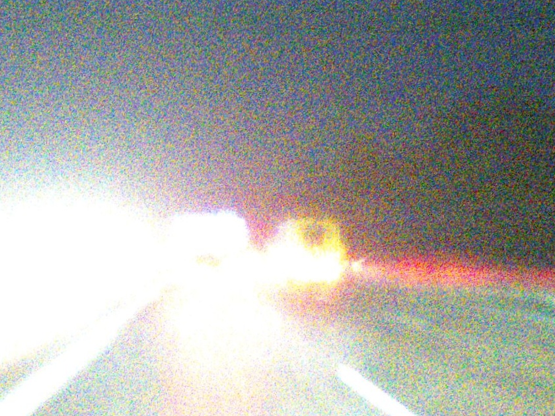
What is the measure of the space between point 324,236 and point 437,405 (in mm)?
58385

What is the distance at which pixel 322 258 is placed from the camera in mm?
69938

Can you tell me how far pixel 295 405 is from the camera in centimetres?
1104

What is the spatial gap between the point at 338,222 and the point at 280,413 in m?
59.6

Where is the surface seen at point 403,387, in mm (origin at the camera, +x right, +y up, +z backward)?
(1546, -2107, -13135)

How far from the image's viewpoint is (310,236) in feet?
229

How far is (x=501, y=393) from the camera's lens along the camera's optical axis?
12628mm

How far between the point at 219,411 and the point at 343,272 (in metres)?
59.5

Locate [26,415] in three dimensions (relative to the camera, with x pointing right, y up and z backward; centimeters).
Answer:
(-249, -196, -1041)

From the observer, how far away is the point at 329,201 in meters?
70.0

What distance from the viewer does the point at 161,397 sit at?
37.5ft

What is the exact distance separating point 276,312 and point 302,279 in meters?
40.9

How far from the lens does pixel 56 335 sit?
66.0 feet

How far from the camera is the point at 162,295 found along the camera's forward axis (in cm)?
2874

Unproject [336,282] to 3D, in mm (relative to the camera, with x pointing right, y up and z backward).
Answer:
(3854, -4704, -70044)

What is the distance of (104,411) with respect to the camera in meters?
10.5
